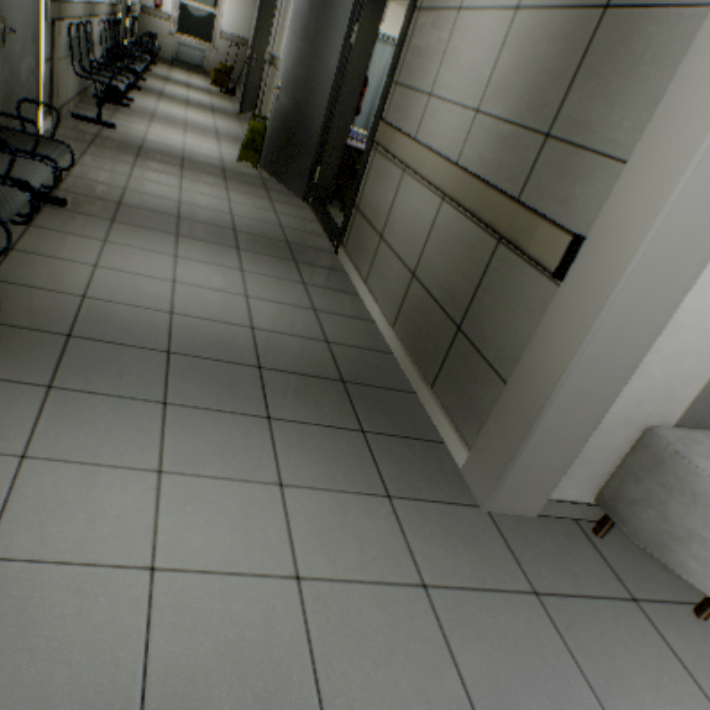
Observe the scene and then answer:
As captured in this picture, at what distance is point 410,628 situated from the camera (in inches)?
74.1

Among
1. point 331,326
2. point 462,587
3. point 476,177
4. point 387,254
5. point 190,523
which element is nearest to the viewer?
point 190,523

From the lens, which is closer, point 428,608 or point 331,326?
point 428,608

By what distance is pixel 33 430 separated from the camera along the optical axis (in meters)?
2.14

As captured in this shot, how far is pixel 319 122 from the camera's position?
6.77 metres

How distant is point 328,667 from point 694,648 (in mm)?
1589

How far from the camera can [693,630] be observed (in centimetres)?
237

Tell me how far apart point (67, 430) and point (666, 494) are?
249 centimetres

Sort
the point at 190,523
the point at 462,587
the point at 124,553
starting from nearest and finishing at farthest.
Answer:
1. the point at 124,553
2. the point at 190,523
3. the point at 462,587

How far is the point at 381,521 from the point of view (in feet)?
7.70

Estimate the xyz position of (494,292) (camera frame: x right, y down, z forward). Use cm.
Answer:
(68, -29, 301)

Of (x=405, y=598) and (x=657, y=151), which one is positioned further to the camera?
(x=657, y=151)

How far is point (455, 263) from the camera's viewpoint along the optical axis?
3.45 meters

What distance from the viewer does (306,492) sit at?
2352 millimetres

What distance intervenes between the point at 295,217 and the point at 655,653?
5301 mm

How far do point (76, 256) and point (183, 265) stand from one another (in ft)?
2.42

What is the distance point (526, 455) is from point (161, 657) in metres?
1.71

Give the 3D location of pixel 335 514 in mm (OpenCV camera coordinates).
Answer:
(-84, 661, 2289)

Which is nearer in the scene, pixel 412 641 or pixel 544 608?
pixel 412 641

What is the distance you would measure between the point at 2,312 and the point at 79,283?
0.62m

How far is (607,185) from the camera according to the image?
2.43m

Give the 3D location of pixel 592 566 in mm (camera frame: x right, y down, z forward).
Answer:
(1053, 952, 2548)

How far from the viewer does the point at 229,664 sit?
154 cm
